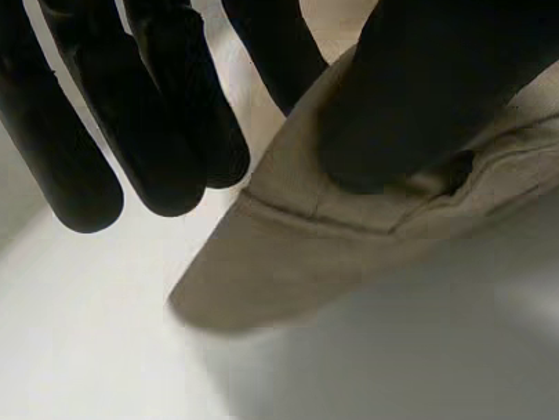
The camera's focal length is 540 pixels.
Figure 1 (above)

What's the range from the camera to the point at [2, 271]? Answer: Approx. 59 cm
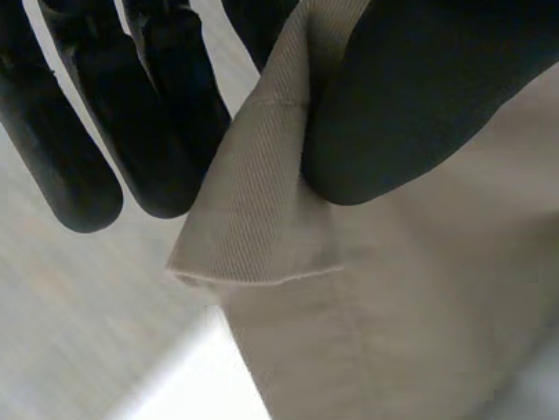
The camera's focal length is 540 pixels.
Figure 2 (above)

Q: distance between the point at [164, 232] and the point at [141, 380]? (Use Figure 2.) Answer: Approx. 16 cm
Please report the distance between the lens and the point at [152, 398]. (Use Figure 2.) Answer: Approx. 55 cm
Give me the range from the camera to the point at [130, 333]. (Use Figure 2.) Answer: Approx. 56 cm
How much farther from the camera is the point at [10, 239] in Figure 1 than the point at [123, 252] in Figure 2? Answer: 9 cm
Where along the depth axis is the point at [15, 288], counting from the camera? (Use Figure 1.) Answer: Approx. 53 cm
